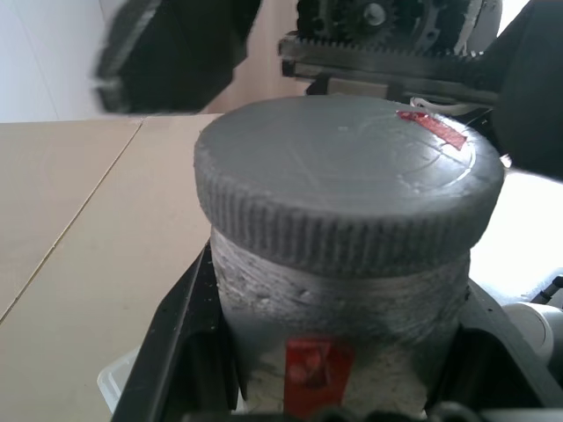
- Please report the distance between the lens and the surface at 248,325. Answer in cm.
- ~6.0 cm
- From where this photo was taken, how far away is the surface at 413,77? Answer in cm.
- ~9.5 cm
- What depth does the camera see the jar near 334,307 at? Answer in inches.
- ~2.2 in
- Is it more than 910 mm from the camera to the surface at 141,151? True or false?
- false
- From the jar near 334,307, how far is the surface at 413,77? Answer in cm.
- ~7.1 cm
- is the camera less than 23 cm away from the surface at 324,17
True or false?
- true
